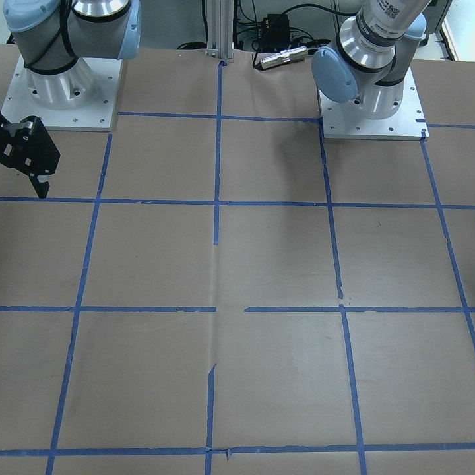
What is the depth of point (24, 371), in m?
0.780
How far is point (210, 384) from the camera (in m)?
0.786
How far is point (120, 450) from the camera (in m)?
0.728
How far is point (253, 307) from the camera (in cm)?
86.0
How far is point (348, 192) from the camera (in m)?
0.996
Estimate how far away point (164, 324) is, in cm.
83.3
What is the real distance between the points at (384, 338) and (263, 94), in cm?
65.4
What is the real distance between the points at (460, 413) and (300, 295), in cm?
33.5
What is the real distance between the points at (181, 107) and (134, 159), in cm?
18.6
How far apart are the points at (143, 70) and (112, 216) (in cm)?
43.6
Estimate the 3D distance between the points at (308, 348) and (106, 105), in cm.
72.5
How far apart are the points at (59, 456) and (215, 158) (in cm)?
64.4
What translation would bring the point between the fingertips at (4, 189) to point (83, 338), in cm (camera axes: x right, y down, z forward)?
-0.8, 23.3, 27.4
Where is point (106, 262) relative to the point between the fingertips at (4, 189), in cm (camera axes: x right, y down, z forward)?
0.8, 10.2, 35.3
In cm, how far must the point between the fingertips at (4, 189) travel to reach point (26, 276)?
37.7
